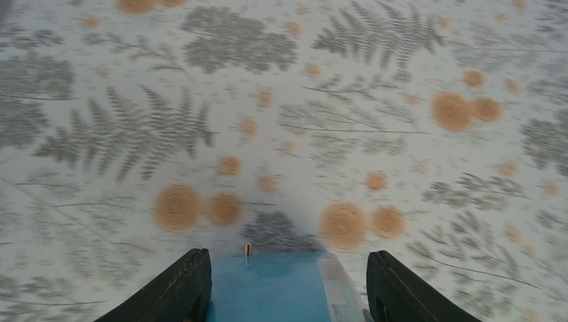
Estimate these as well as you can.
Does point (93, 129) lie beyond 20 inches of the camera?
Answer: nope
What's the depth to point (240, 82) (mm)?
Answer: approximately 296 millimetres
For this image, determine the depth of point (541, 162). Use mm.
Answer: approximately 294 millimetres
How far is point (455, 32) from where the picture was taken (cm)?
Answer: approximately 34.2 centimetres
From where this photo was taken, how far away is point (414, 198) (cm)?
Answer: approximately 27.0 centimetres
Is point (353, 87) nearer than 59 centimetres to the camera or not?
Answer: yep
